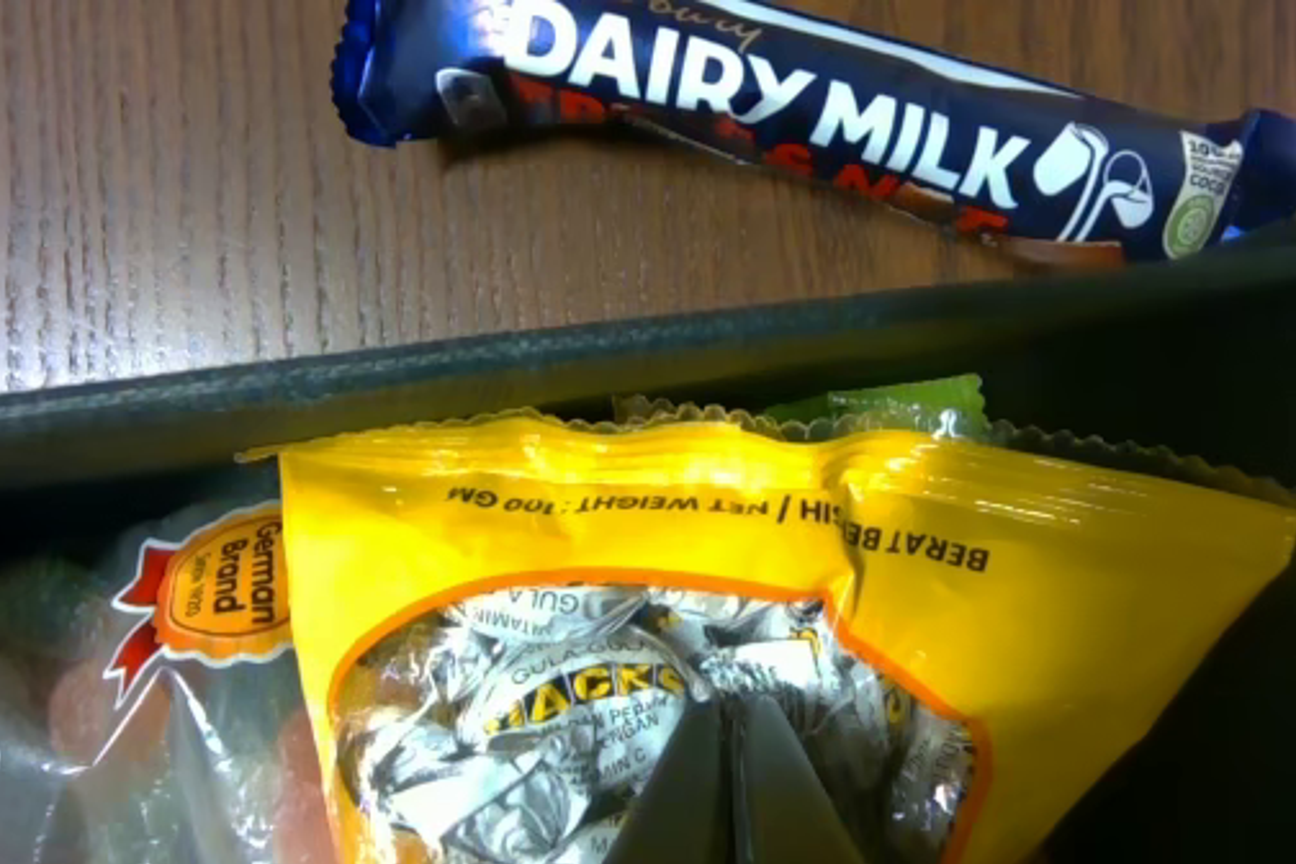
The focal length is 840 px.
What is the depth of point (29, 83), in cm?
12.6
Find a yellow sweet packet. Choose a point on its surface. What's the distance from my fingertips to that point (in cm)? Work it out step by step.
Where the fingertips would meet: pixel (715, 765), depth ≈ 9.5 cm
Yellow sweet packet: pixel (1019, 587), depth ≈ 8.4 cm
Ahead = object depth − fingertip depth = 8.4 − 9.5 = -1.1 cm
Right of the fingertips ≈ 3.0 cm
Down from the fingertips ≈ -2.2 cm
Straight-line distance = √(ahead² + right² + down²) = √((-1.1)² + 3.0² + (-2.2)²) = 3.9 cm
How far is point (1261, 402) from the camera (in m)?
0.078
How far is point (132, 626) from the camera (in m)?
0.101
